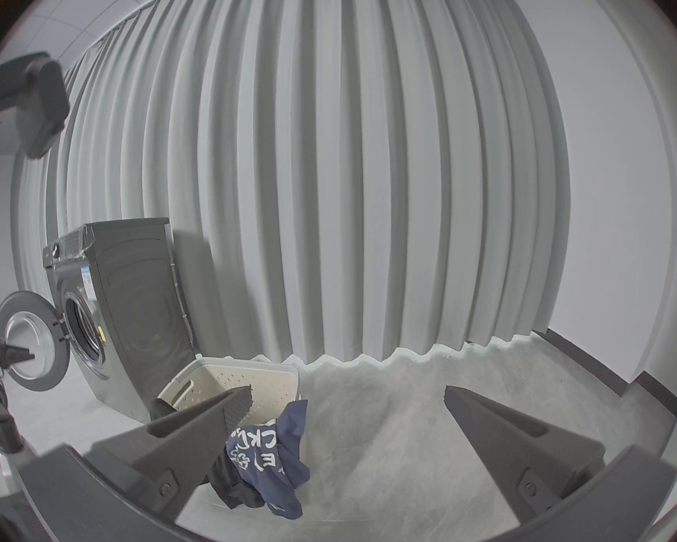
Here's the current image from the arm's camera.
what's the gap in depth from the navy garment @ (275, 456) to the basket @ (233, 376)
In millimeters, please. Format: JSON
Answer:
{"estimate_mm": 282}
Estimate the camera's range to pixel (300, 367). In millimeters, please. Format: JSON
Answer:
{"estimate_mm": 1055}
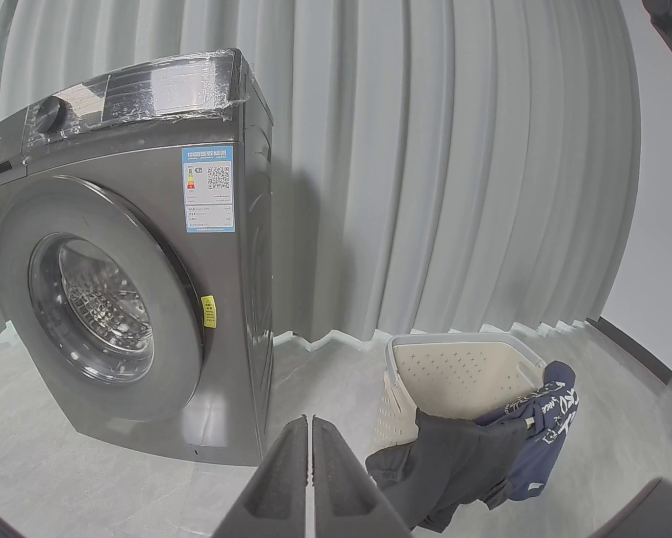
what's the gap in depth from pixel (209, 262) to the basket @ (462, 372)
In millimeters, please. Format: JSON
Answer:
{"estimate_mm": 302}
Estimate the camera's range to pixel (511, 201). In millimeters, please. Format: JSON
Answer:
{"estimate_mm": 972}
